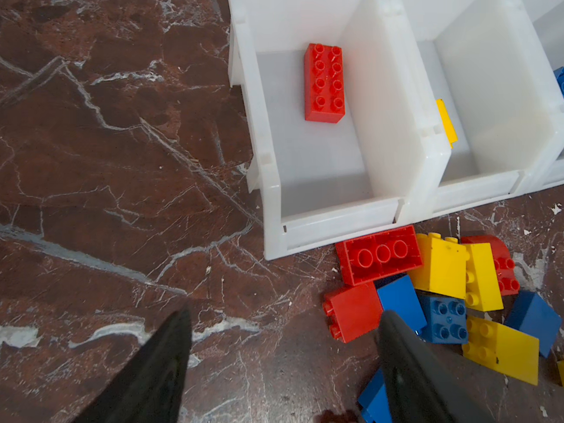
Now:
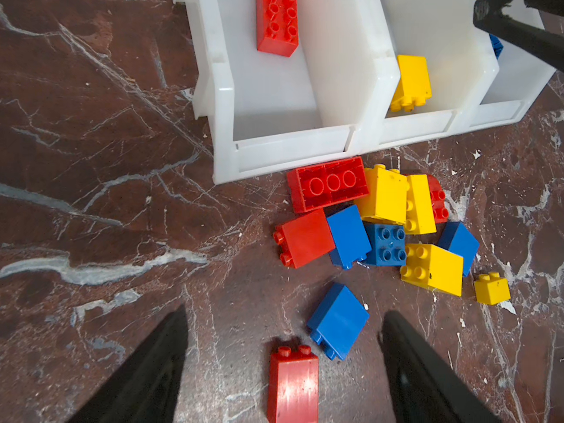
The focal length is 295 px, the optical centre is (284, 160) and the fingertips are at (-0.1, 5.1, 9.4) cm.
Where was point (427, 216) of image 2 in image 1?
[491, 290]
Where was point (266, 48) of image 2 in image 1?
[314, 118]
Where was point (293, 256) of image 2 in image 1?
[342, 330]
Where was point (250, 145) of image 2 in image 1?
[298, 226]
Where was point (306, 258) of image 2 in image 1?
[356, 332]
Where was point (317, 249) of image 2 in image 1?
[367, 324]
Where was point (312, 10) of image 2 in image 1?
[358, 76]
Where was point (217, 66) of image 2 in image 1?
[265, 166]
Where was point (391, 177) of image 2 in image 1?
[447, 247]
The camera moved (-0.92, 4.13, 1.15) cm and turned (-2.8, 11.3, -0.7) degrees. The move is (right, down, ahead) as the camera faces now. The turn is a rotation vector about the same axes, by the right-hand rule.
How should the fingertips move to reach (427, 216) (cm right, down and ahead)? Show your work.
Same point in image 1: (491, 290)
Lens distortion: small, but non-square pixels can throw off triangulation
Depth ≈ 25.6 cm
Right of the camera ≈ 12.5 cm
Down from the camera ≈ 4.6 cm
Offset = (right, down, depth) - fingertips = (12.5, 4.6, 25.6) - (-0.1, 5.1, 9.4) = (12.6, -0.5, 16.2) cm
Would the fingertips close on that exact spot? no
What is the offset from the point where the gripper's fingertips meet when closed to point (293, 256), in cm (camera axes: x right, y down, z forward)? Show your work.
Same point in image 1: (342, 330)
Lens distortion: small, but non-square pixels can throw off triangulation
Depth ≈ 21.8 cm
Right of the camera ≈ 0.7 cm
Down from the camera ≈ 6.7 cm
Offset = (right, down, depth) - fingertips = (0.7, 6.7, 21.8) - (-0.1, 5.1, 9.4) = (0.8, 1.6, 12.4) cm
Would the fingertips close on that exact spot? no
